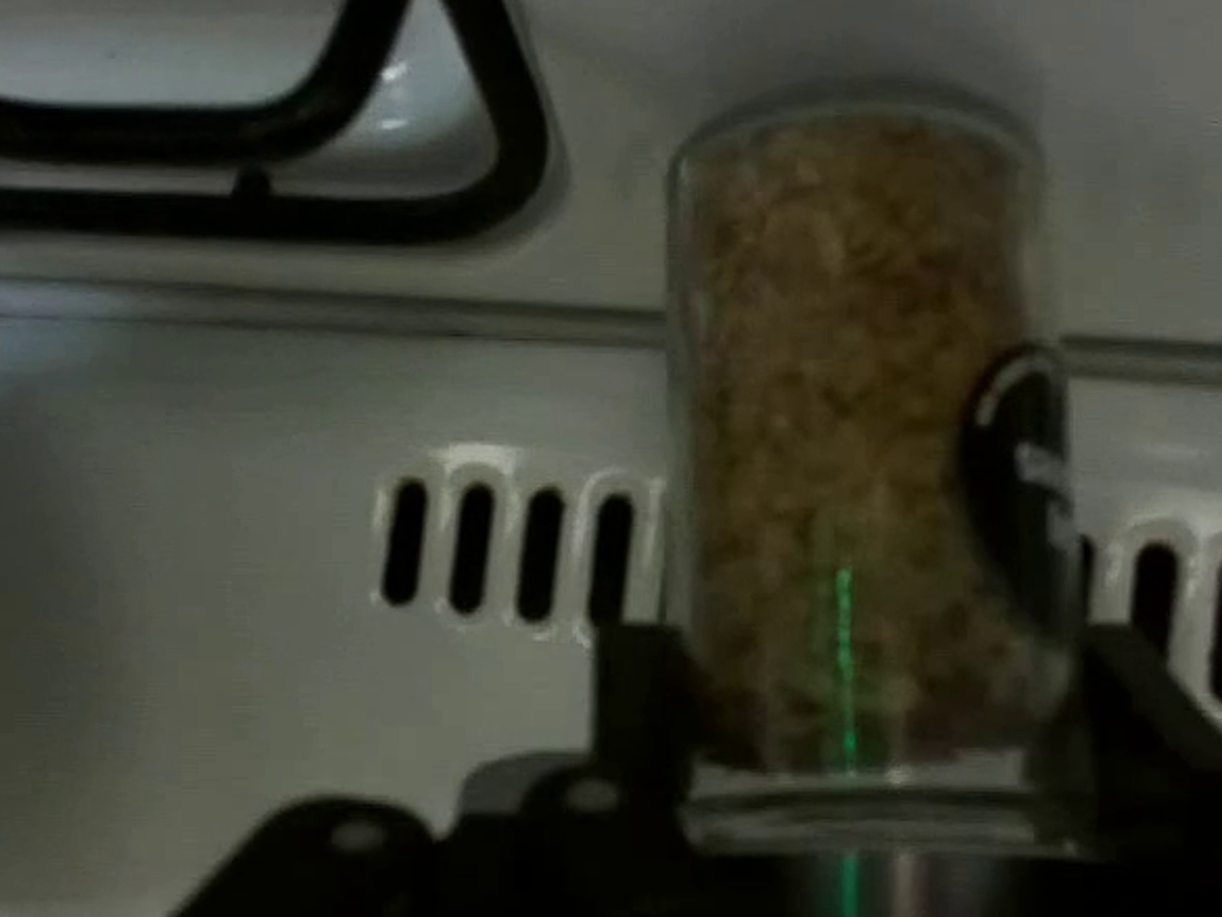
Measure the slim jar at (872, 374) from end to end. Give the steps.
True size ≈ 8.1 cm
Edges: (871, 86), (876, 838)
Apparent size = √((876 - 871)² + (838 - 86)²) = 752 px
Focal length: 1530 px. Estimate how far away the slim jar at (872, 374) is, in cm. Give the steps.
Distance = focal length × true size / apparent size = 1530 × 8.1 / 752 = 16.5 cm
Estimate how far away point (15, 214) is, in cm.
23.9
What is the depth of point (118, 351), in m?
0.252
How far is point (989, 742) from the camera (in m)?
0.149
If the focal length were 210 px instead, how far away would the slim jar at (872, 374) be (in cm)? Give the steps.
Distance = focal length × true size / apparent size = 210 × 8.1 / 752 = 2.3 cm
